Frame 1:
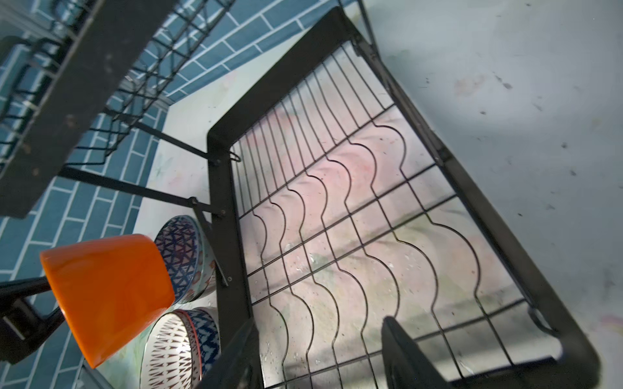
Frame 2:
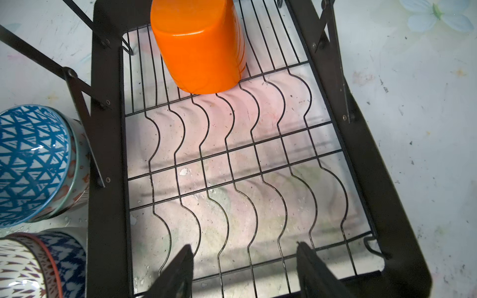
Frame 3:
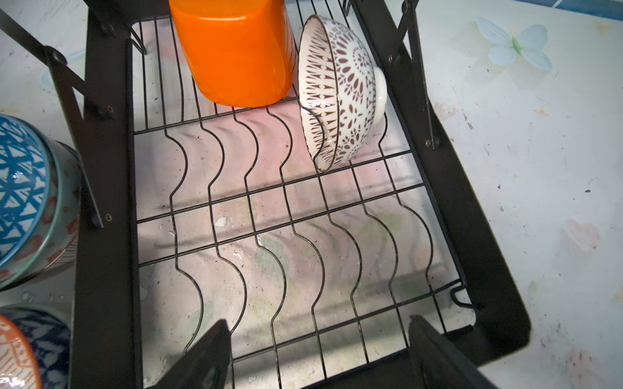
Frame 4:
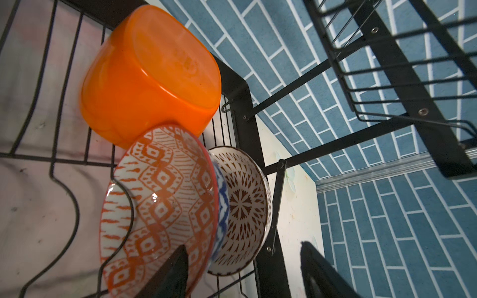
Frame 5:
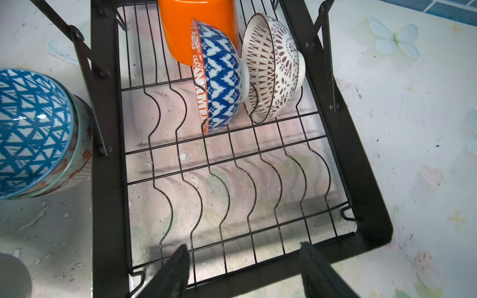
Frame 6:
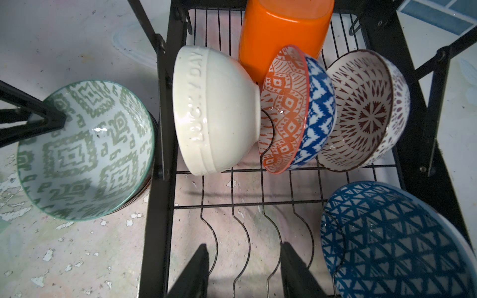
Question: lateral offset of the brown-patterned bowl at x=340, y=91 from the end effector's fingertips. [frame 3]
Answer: right by 1.7 cm

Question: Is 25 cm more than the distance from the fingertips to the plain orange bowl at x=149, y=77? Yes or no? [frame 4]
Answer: yes

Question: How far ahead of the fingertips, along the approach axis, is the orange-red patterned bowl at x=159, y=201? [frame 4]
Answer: roughly 5.8 cm

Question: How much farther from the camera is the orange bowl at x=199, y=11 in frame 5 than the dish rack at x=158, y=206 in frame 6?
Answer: 3.4 cm

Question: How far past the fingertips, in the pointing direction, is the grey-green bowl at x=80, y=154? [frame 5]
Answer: roughly 9.1 cm

